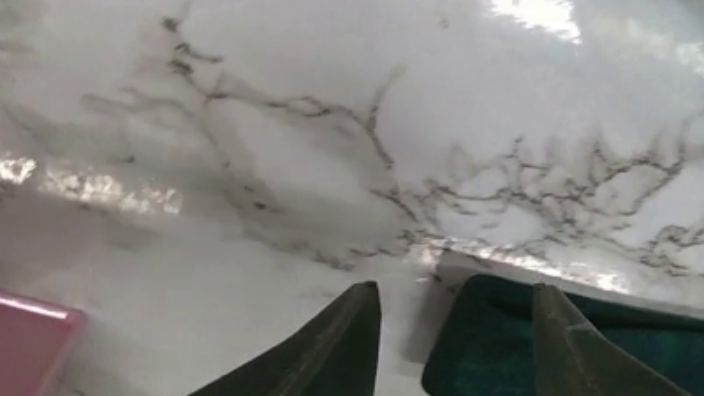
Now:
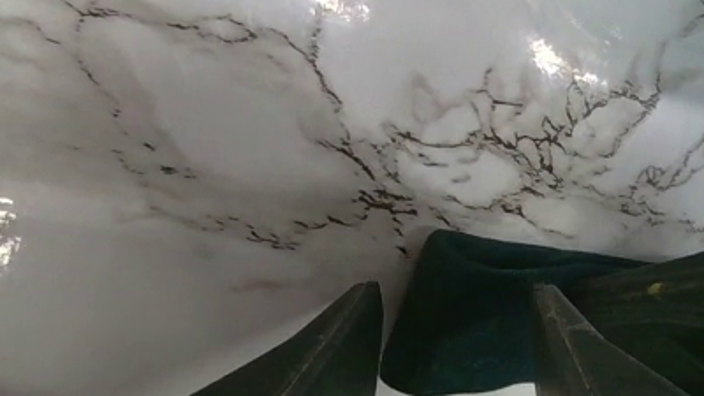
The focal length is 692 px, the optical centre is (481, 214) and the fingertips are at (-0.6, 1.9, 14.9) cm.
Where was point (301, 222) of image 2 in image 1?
[356, 250]
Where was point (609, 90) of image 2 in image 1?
[632, 158]
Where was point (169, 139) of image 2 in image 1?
[262, 184]
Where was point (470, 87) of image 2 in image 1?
[501, 153]
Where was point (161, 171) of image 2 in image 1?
[255, 206]
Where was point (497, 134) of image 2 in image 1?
[523, 191]
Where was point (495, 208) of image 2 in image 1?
[520, 251]
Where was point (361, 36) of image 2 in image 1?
[410, 112]
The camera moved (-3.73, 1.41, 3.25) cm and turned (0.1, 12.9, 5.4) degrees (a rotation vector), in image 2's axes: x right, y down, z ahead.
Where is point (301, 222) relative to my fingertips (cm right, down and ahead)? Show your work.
Match in image 1: (356, 250)
Lens distortion: small
Corrected for the turn = (356, 250) rotated by (-0.1, -12.9, -5.4) degrees = (190, 274)
Parallax in x = 190 - 301 = -111 px
Pixels from centre = 190 - 481 = -291 px
Depth = (focal length · move right - pixels from centre · move ahead) / parallax = (692 · (-3.73) - (-291) · 3.25) / (-111) = (-2581.16 - (-945.75)) / (-111) = -1635.41 / (-111) = 14.7 cm
Right of the camera = (x - centre x) · depth / focal length = (301 - 481) · 14.7 / 692 = -3.8 cm
Down from the camera = (y - centre y) · depth / focal length = (222 - 214) · 14.7 / 692 = 0.2 cm
Offset = (right, down, depth) - fingertips = (-3.8, 0.2, 14.7) - (-0.6, 1.9, 14.9) = (-3.2, -1.7, -0.2) cm
Between the fingers? maybe
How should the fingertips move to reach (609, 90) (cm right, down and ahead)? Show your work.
Match in image 1: (632, 158)
Lens distortion: small
Corrected for the turn = (632, 158) rotated by (-0.1, -12.9, -5.4) degrees = (468, 154)
Parallax in x = 468 - 609 = -141 px
Pixels from centre = 468 - 481 = -13 px
Depth = (focal length · move right - pixels from centre · move ahead) / parallax = (692 · (-3.73) - (-13) · 3.25) / (-141) = (-2581.16 - (-42.25)) / (-141) = -2538.91 / (-141) = 18.0 cm
Right of the camera = (x - centre x) · depth / focal length = (609 - 481) · 18.0 / 692 = 3.3 cm
Down from the camera = (y - centre y) · depth / focal length = (90 - 214) · 18.0 / 692 = -3.2 cm
Offset = (right, down, depth) - fingertips = (3.3, -3.2, 18.0) - (-0.6, 1.9, 14.9) = (3.9, -5.1, 3.1) cm
Between the fingers? no
